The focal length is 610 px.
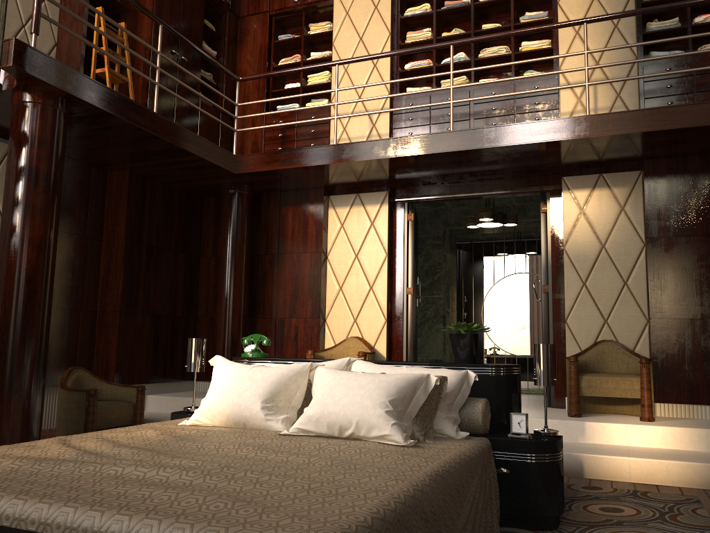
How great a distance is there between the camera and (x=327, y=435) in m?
2.34

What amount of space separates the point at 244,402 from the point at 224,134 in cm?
435

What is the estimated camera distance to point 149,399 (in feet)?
17.6

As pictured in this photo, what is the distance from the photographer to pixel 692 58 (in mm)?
4834

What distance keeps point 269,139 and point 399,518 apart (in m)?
5.25

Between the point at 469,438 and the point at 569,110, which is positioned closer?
the point at 469,438

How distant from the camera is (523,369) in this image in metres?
6.78

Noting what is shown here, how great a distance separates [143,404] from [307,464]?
3.06m

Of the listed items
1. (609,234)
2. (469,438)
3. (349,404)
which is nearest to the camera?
(349,404)

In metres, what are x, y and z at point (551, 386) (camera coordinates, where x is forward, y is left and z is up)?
(4.99, -1.59, -0.98)

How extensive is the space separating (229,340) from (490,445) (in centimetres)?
343

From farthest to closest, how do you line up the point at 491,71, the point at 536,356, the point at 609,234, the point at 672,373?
the point at 491,71 > the point at 609,234 > the point at 672,373 > the point at 536,356

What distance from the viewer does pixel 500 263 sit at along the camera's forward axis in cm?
703

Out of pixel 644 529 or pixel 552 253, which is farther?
pixel 552 253

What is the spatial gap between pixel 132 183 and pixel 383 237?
224cm

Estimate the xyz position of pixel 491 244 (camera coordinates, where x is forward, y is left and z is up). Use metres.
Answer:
(7.09, -1.58, 0.25)

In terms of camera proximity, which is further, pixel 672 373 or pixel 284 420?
pixel 672 373

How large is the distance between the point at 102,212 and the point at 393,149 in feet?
8.38

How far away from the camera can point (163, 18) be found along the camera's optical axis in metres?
5.45

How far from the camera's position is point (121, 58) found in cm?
494

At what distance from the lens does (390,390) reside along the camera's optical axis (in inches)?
91.1

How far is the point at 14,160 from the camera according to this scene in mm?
3610

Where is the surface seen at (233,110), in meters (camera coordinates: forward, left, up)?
(6.40, 1.27, 1.62)
